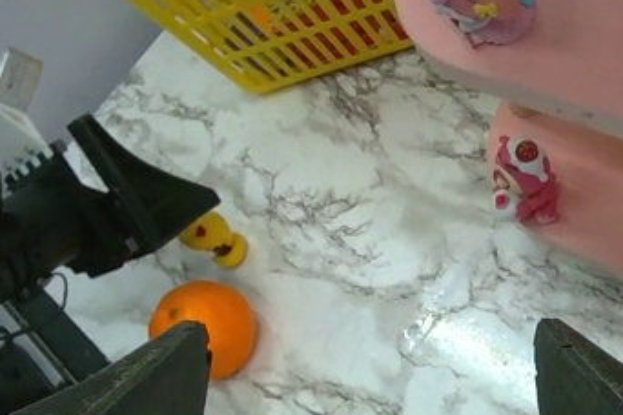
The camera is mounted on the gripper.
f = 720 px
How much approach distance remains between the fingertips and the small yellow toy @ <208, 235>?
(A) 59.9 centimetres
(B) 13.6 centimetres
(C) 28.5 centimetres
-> C
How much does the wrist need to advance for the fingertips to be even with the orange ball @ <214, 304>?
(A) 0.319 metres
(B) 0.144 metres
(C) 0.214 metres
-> C
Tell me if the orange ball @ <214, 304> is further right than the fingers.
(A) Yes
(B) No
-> B
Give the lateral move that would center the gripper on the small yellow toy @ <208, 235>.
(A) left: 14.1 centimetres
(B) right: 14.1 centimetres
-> A
